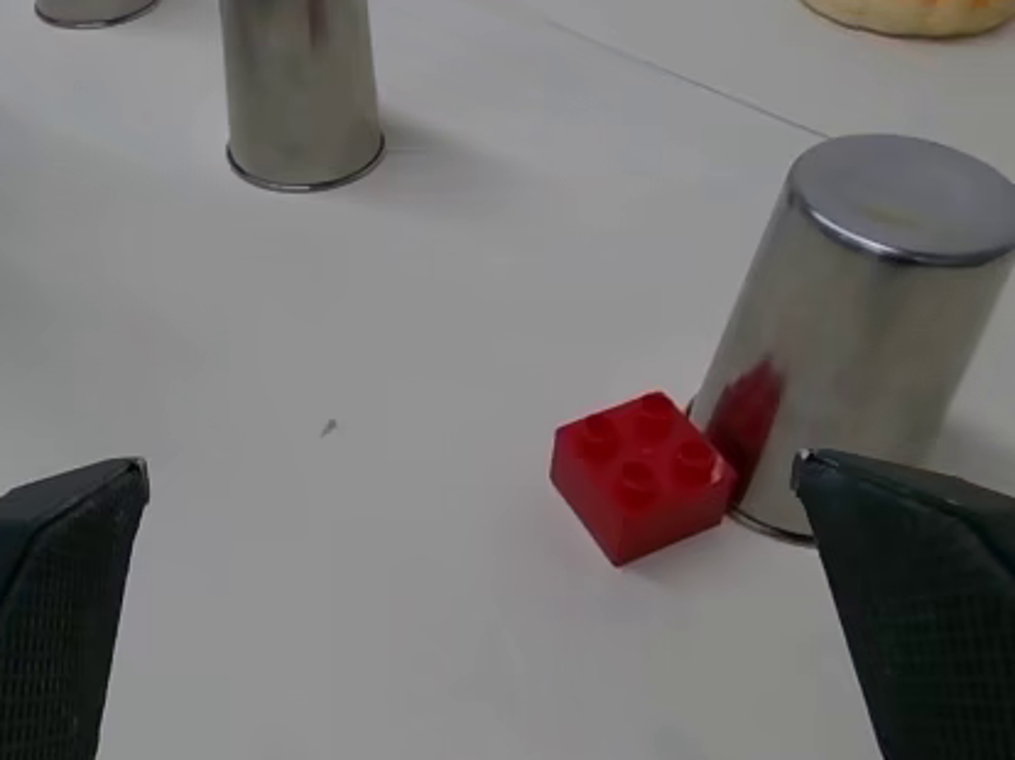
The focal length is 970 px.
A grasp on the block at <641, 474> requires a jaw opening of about 4 cm.
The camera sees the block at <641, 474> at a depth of 22 cm.
